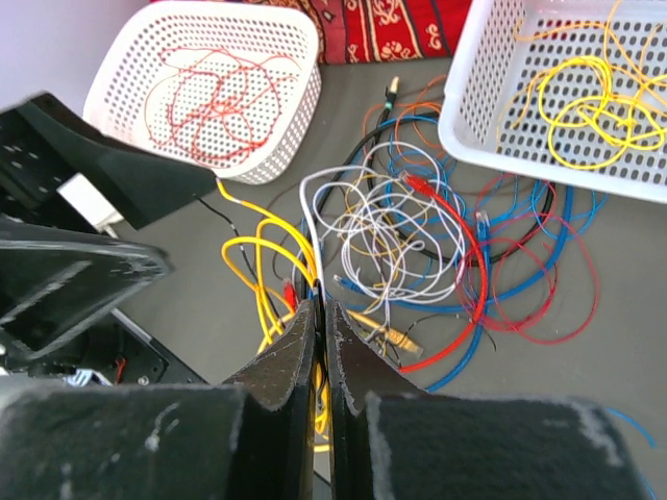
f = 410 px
As for the surface at column 578, row 235 and the surface at column 255, row 150, the farther away is the surface at column 255, row 150.
The distance between the camera and the surface at column 556, row 94 comes out to 45 cm.
The distance from the camera to the surface at column 198, row 297 exceeds that to the surface at column 455, row 298 by 12 cm.
